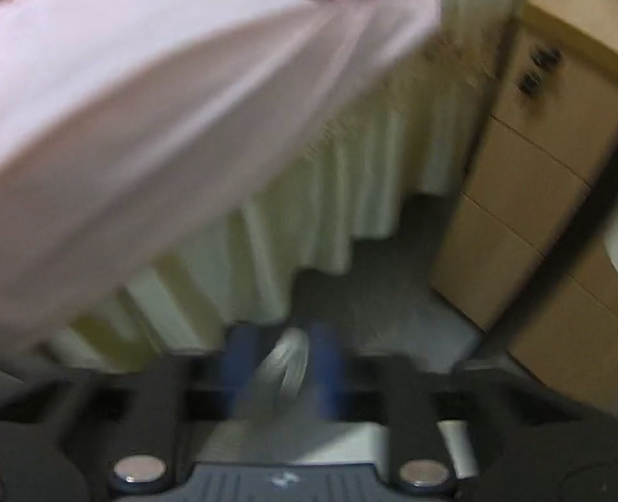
Camera-to-spot at (78, 346) range?
Options: 92.4 cm | 45.1 cm | 22.0 cm | 10.8 cm
45.1 cm
Let me know whether the spot at (150, 453) is farther from the camera than 3 cm.
Options: Yes | No
Yes
Tell me: the spot at (291, 99) or the spot at (424, 264), which is nearer the camera?
Options: the spot at (291, 99) | the spot at (424, 264)
the spot at (291, 99)
Tell me the distance between the camera and the spot at (148, 270).
Options: 82.6 cm | 147.5 cm | 25.9 cm | 46.2 cm
46.2 cm
